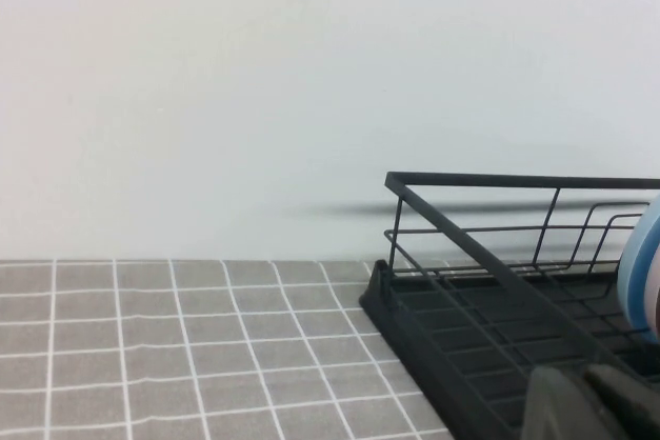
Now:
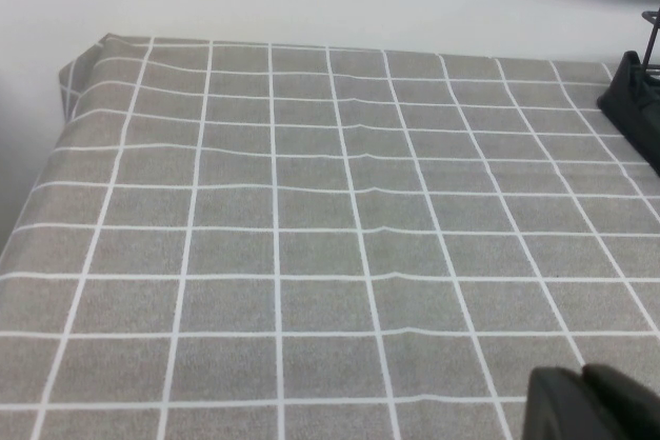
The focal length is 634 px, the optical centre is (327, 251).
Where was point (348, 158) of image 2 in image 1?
[128, 384]
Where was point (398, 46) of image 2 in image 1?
[186, 255]
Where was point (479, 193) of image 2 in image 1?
[253, 408]
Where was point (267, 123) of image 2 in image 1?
[45, 352]
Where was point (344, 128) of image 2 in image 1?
[126, 350]
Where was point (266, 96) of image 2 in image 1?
[47, 319]
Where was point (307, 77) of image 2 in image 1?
[92, 294]
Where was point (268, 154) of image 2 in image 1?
[44, 388]
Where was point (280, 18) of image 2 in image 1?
[65, 237]
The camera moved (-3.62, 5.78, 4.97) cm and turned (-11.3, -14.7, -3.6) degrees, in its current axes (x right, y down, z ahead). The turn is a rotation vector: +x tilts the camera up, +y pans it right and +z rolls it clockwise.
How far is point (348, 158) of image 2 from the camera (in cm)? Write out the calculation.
Match in image 1: (128, 384)
Lens distortion: small
Corrected for the turn = (128, 384) rotated by (11.3, 14.7, 3.6) degrees = (296, 246)
Shift in y = 246 - 158 = 88 px
Pixels from centre = 246 - 251 = -5 px
Depth = (focal length * move down - pixels from centre * move ahead) / shift = (634 * 5.78 - (-5) * 4.97) / 88 = (3664.52 - (-24.85)) / 88 = 3689.37 / 88 = 41.9 cm
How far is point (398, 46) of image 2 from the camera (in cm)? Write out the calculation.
Match in image 1: (186, 255)
Lens distortion: small
Corrected for the turn = (186, 255) rotated by (11.3, 14.7, 3.6) degrees = (354, 125)
Shift in y = 125 - 46 = 79 px
Pixels from centre = 125 - 251 = -126 px
Depth = (focal length * move down - pixels from centre * move ahead) / shift = (634 * 5.78 - (-126) * 4.97) / 79 = (3664.52 - (-626.22)) / 79 = 4290.74 / 79 = 54.3 cm
